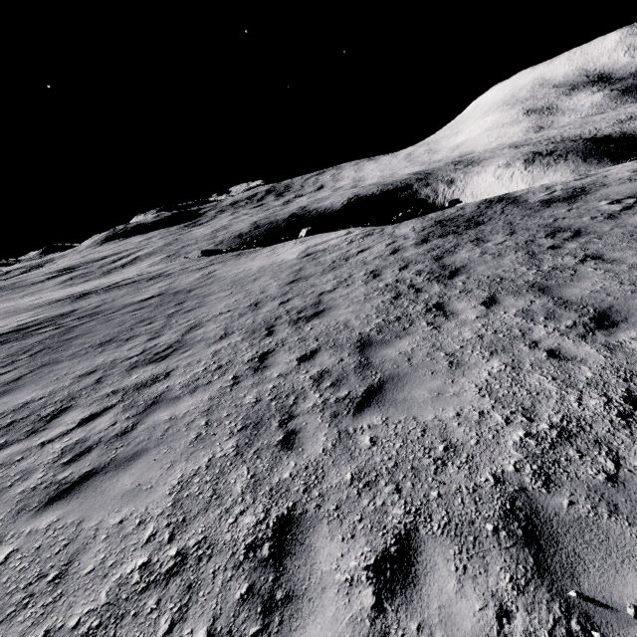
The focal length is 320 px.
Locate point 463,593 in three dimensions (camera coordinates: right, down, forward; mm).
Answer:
(1050, 1995, 2309)

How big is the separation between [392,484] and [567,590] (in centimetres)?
146

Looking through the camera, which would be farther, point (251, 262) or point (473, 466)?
point (251, 262)

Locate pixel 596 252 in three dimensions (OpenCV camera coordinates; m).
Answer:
(6.96, -1.66, 7.97)

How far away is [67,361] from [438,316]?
33.0 ft

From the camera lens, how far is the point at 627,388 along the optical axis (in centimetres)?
382

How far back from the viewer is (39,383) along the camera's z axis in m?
7.90

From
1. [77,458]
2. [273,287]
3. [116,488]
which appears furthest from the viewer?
[273,287]

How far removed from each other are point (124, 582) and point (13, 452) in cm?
411

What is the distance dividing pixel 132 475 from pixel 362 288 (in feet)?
24.6

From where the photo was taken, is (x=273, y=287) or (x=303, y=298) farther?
(x=273, y=287)

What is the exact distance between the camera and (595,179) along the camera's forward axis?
15.8m

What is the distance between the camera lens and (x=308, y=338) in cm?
721

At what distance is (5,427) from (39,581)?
463 centimetres

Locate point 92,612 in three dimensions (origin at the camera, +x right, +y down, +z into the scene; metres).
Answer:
(-1.91, 2.49, 2.69)

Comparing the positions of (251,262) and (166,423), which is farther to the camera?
(251,262)

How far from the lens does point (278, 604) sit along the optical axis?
2.48 meters

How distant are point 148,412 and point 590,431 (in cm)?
631

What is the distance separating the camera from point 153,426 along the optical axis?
5168 millimetres

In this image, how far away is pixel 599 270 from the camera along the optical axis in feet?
23.2

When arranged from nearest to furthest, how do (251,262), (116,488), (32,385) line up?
1. (116,488)
2. (32,385)
3. (251,262)

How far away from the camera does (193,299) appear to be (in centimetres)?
1367

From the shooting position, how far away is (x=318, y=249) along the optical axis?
57.2ft
